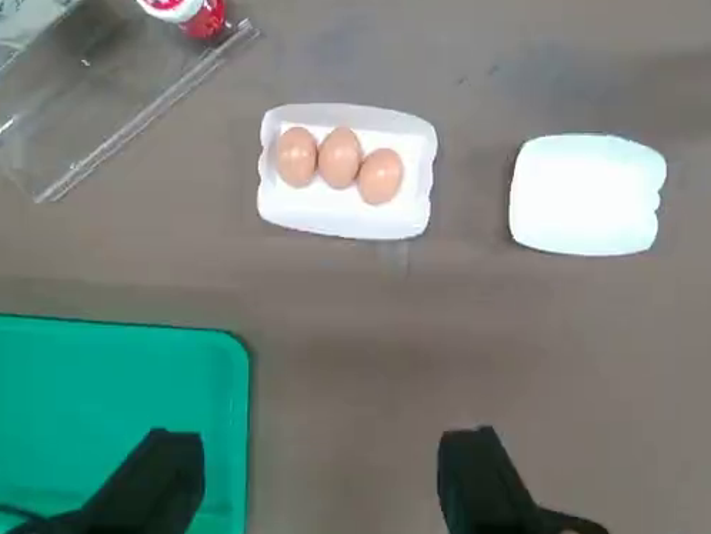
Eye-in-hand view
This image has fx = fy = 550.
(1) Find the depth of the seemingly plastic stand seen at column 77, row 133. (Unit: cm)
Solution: about 56.4cm
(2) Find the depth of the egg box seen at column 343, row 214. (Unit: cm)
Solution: about 56.0cm
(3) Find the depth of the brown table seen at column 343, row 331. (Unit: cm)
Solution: about 60.2cm
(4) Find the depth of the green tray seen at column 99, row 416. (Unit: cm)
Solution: about 62.8cm
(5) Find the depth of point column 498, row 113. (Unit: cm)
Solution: about 55.0cm
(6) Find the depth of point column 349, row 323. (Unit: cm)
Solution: about 60.0cm
